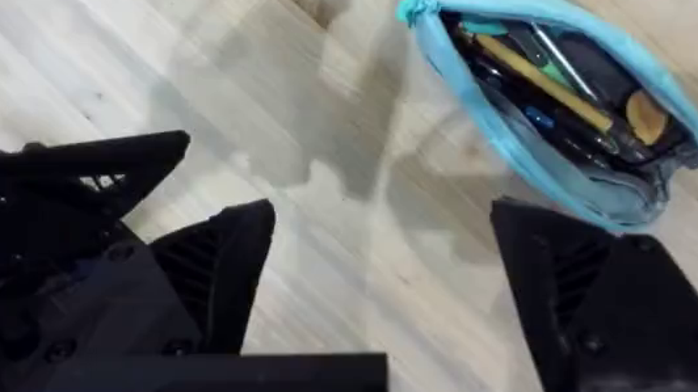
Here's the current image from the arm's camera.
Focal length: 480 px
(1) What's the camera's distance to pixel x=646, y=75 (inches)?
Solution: 10.3in
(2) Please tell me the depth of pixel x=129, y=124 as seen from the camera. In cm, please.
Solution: 49.0cm
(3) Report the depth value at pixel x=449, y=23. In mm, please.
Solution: 343mm
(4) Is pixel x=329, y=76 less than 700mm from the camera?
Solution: yes
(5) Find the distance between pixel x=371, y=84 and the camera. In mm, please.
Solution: 406mm
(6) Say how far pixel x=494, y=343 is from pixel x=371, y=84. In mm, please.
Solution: 247mm
